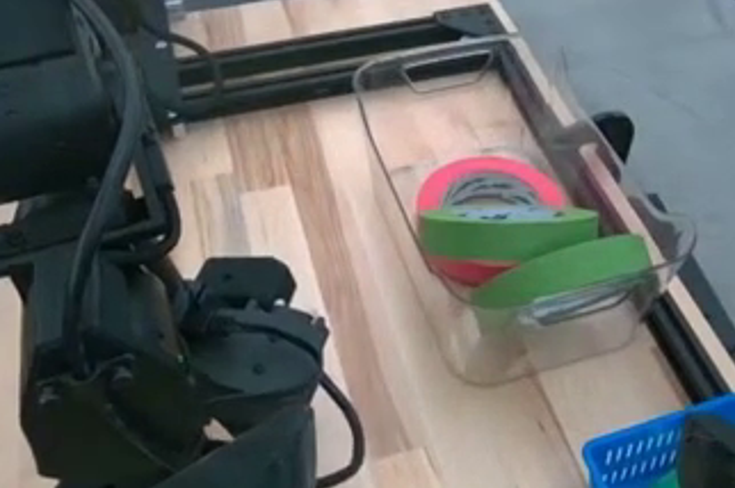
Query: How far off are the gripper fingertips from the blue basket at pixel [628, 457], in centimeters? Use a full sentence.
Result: The separation between the fingertips and the blue basket at pixel [628, 457] measures 37.0cm.
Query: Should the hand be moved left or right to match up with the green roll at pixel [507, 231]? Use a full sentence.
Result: Measured against the claw, the green roll at pixel [507, 231] lies right.
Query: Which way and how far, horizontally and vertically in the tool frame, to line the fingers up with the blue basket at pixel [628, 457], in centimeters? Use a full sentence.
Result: The in-plane displacement from the gripper axis to the blue basket at pixel [628, 457] amounts to 11.0cm to the right and 18.7cm down.
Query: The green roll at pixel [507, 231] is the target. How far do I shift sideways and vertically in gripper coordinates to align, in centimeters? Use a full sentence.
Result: To line the gripper up with the green roll at pixel [507, 231] in its own frame, it should move 3.6cm to the right and 5.7cm down.
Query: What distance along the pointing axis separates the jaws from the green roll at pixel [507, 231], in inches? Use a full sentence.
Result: To be level with the green roll at pixel [507, 231], the gripper must still advance 13.7in.
